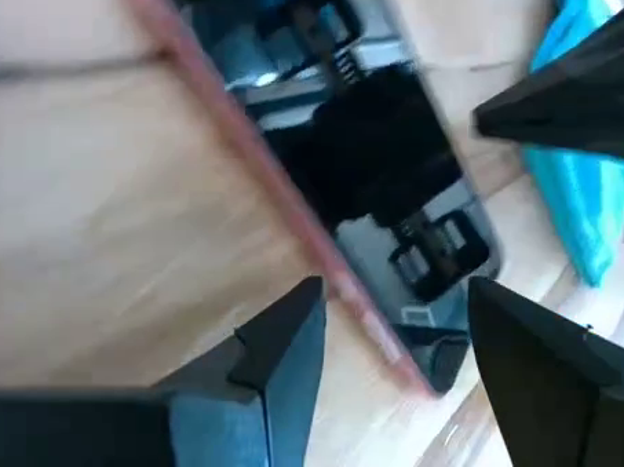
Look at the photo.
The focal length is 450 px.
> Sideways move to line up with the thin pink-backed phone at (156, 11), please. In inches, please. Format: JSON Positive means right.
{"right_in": -2.2}
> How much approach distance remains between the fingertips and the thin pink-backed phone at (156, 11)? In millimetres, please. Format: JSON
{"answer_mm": 14}
